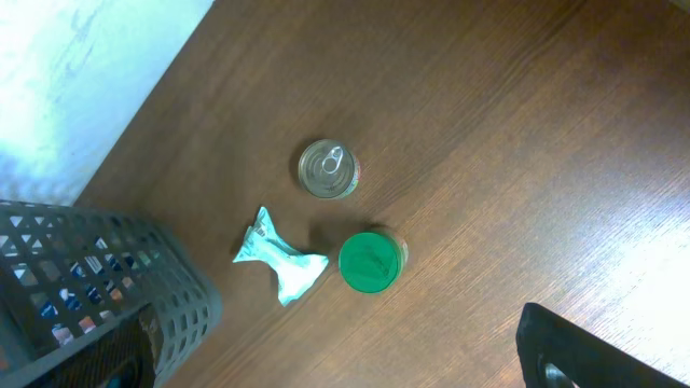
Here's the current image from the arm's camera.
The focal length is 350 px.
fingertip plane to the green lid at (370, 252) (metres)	0.240
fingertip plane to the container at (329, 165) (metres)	0.345
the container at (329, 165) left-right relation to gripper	left
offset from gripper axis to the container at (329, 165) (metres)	left: 0.018, down: 0.081
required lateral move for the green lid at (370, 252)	right
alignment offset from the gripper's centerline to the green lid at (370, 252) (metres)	right: 0.029, down: 0.141
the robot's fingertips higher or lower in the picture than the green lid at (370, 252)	lower
